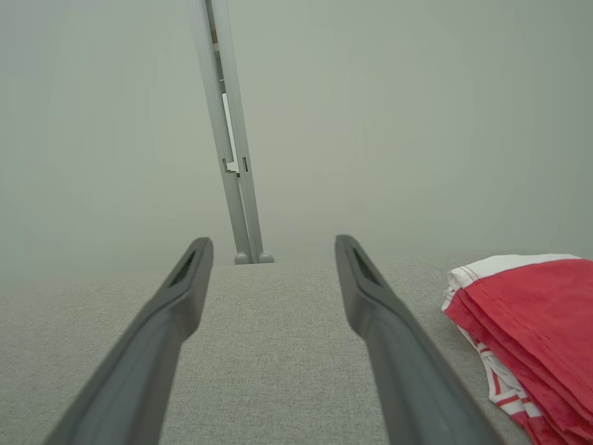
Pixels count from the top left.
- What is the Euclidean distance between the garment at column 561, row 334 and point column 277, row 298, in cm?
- approximately 27 cm
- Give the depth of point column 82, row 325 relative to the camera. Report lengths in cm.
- approximately 37 cm
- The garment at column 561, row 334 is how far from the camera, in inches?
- approximately 9 in
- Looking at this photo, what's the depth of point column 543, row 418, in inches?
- approximately 9 in
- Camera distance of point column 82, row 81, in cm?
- approximately 69 cm
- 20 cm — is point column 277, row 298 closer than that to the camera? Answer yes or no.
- no
